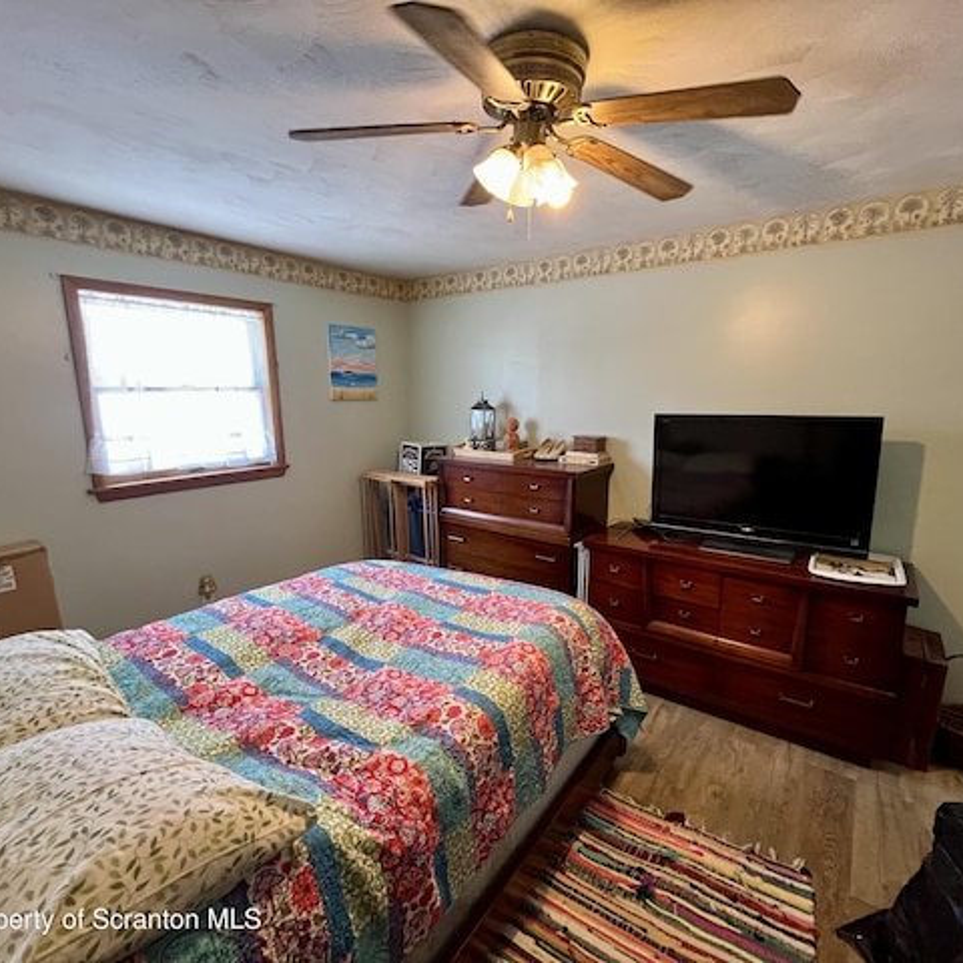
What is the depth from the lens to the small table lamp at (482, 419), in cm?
343.9
